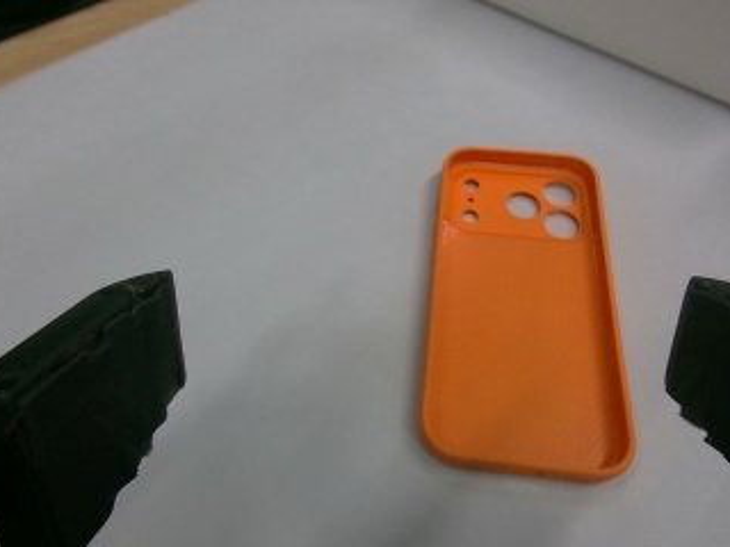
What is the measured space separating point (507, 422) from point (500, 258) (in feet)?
0.250

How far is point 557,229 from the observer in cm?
23.6

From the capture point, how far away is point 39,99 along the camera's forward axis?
0.313 m

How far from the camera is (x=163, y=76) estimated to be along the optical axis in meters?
0.321

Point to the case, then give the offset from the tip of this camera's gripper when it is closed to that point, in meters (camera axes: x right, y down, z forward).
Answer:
(523,331), offset (0.053, 0.016, 0.090)

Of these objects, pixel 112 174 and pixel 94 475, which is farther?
pixel 112 174

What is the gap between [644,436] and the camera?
0.587 feet

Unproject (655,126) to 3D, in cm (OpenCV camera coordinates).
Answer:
(16.5, -8.3, 27.4)

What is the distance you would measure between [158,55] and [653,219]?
320 millimetres

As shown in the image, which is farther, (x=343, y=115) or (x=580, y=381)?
(x=343, y=115)

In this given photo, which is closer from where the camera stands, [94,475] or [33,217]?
[94,475]

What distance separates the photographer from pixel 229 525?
0.169m

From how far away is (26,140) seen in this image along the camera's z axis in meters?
0.291

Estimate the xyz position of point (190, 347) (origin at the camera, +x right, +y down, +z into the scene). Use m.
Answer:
(-0.072, 0.031, 0.208)

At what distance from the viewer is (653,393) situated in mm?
188

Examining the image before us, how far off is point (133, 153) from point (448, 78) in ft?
0.628

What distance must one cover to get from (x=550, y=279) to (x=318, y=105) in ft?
0.559

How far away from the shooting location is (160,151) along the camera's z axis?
0.917 feet
